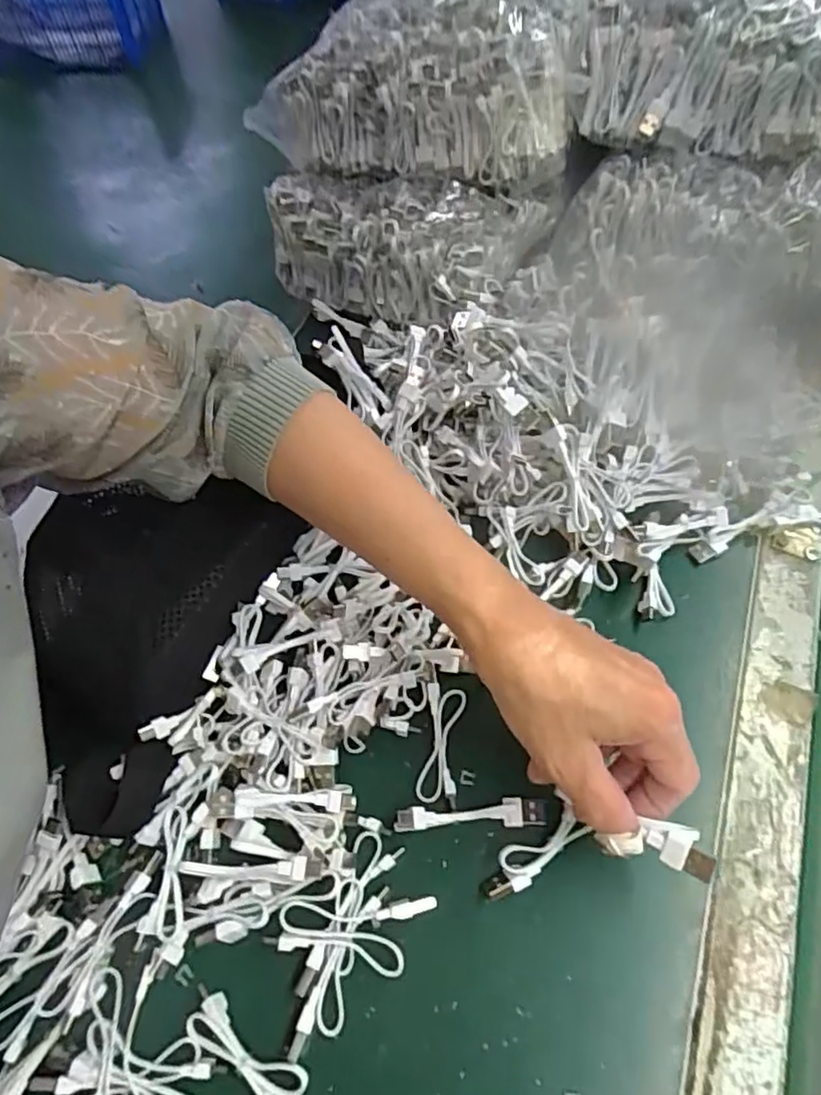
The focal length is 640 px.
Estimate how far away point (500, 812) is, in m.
0.331
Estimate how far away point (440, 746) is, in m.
0.357
